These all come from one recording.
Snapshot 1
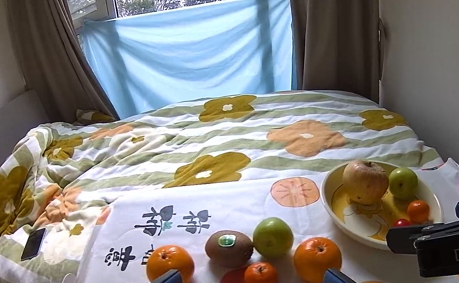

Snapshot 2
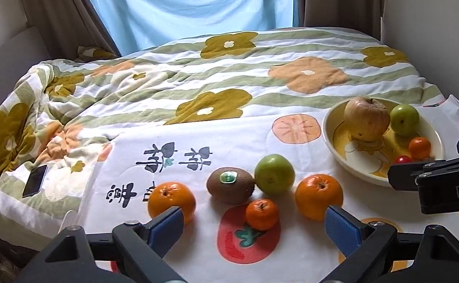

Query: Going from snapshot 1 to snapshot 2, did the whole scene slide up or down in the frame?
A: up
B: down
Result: A
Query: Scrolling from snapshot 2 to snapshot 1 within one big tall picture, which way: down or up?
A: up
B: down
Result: A
